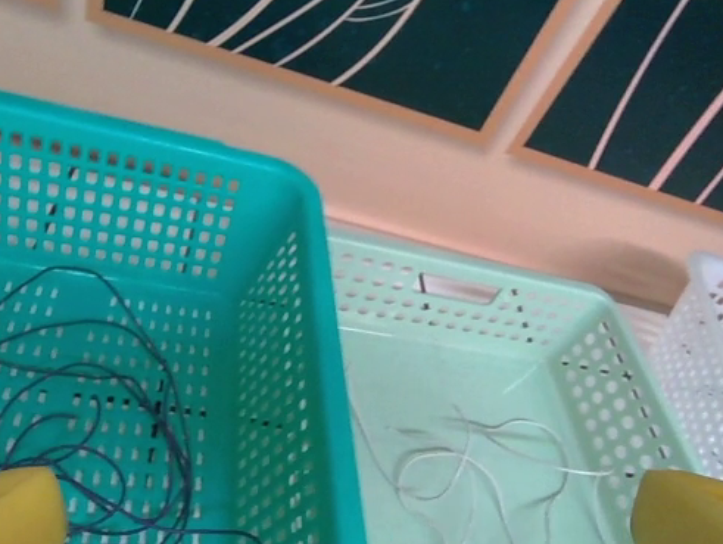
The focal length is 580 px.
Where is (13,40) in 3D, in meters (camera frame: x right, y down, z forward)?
(-0.256, -0.170, 0.420)

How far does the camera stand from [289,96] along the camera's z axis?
0.466 metres

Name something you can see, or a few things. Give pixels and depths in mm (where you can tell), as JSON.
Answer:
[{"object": "black cable", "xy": [52, 373]}, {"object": "teal basket", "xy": [271, 311], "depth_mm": 347}]

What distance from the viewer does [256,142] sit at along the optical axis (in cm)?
49.3

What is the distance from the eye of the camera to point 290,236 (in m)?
0.356

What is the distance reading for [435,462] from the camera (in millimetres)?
388

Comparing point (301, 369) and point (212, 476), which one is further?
point (212, 476)

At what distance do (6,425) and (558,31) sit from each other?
45.0 cm

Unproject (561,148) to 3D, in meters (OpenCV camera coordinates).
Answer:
(0.175, -0.108, 0.518)

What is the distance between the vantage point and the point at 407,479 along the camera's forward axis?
1.214ft

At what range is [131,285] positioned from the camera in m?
0.389

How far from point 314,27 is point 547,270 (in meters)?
0.351

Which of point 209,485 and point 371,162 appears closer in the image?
point 209,485

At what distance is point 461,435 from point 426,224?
0.225 metres

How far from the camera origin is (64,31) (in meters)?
0.418

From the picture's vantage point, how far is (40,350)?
335 mm

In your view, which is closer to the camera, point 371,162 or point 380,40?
point 380,40

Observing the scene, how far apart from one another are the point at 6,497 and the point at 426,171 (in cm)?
47.6
